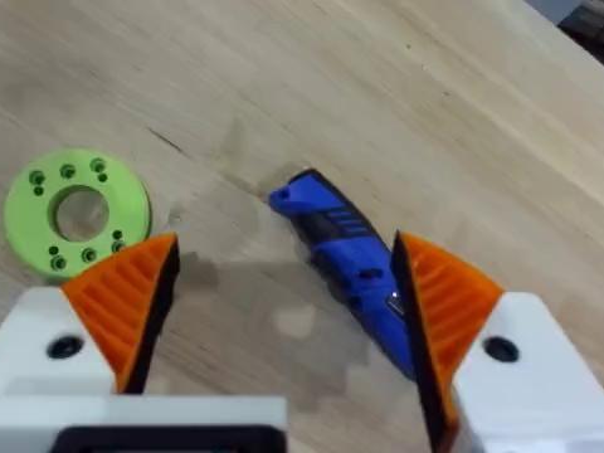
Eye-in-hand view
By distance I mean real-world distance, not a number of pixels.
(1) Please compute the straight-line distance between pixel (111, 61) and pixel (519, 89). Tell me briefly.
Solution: 36 cm
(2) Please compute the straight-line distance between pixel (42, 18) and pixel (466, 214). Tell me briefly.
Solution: 37 cm
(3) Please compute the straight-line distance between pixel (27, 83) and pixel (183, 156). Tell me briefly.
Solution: 12 cm
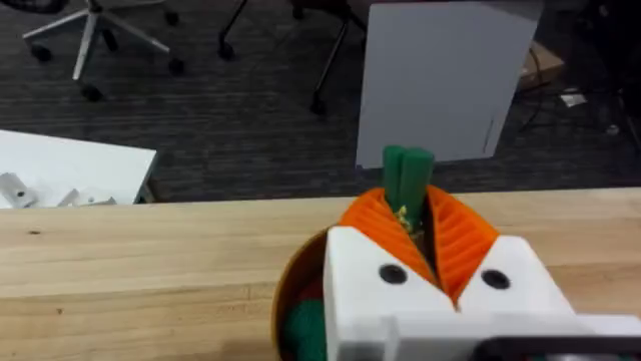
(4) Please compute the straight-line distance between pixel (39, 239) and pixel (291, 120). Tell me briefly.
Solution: 124 cm
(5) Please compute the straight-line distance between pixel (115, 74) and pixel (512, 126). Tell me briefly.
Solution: 174 cm
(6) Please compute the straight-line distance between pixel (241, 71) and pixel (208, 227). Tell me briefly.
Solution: 145 cm
